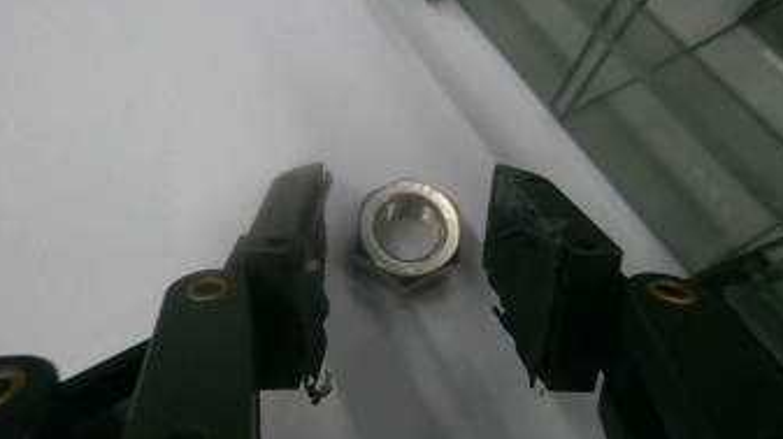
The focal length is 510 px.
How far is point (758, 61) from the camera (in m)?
0.131
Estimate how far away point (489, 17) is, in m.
0.131
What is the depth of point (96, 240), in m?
0.113
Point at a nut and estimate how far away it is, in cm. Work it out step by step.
Pixel: (407, 235)
Edge pixels: (407, 180), (407, 289)
Apparent span = 289 − 180 = 109 px
True span ≈ 2.2 cm
Distance from the camera = focal length × true span ÷ apparent span = 510 × 2.2 ÷ 109 = 10.3 cm
